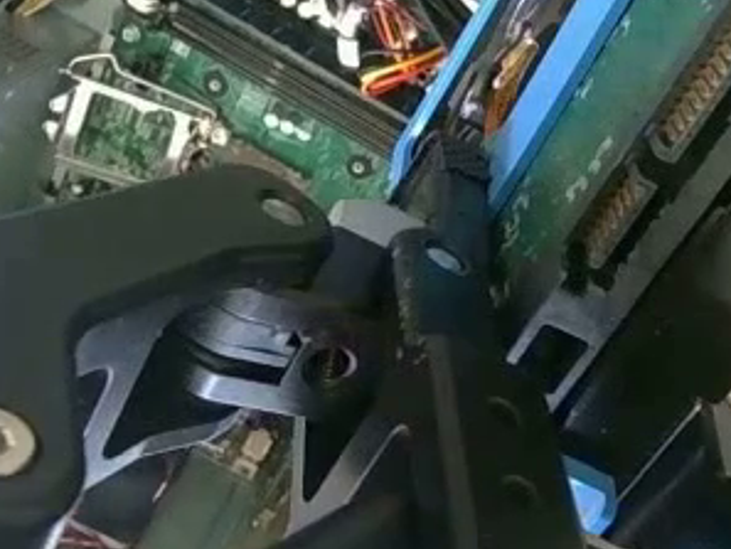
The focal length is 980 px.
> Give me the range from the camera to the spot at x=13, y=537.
65 mm
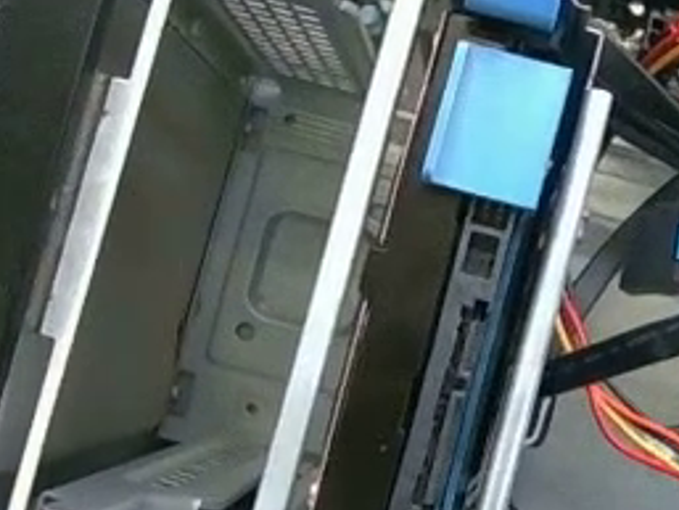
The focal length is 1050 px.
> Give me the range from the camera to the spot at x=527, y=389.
191 mm
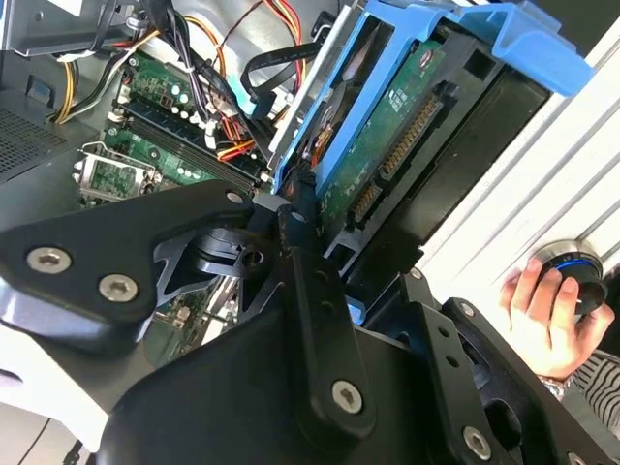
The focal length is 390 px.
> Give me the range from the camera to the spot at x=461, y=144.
100 mm
